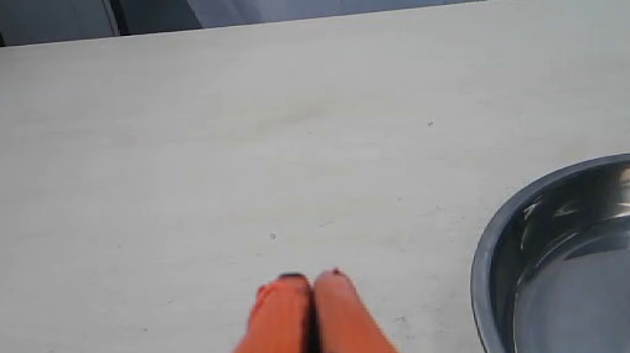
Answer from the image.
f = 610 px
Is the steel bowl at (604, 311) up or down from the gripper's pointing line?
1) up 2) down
2)
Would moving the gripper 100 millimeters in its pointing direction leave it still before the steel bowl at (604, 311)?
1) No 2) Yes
2)
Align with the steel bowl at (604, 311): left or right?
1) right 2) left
1)
